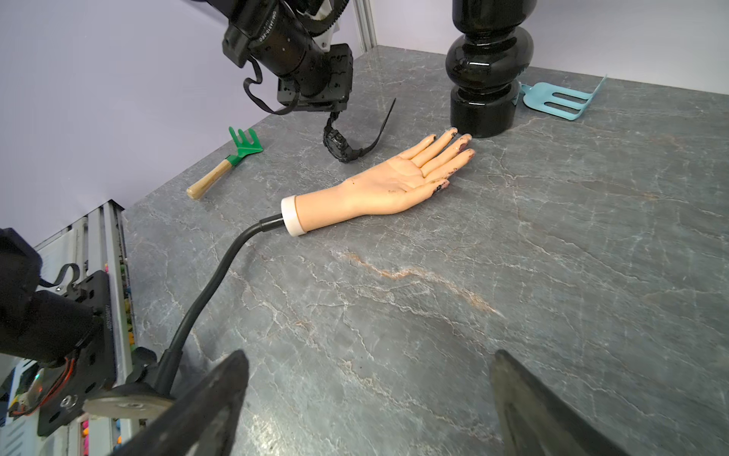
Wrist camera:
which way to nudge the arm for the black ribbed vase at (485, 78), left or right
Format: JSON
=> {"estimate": "right"}
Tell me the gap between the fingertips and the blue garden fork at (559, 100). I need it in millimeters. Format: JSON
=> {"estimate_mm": 450}
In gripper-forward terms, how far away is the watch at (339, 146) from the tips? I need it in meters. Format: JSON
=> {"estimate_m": 0.315}
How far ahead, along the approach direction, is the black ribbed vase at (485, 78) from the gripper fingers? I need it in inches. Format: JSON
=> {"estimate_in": 11.6}
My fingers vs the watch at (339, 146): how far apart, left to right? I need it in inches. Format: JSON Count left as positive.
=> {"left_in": 1.7}
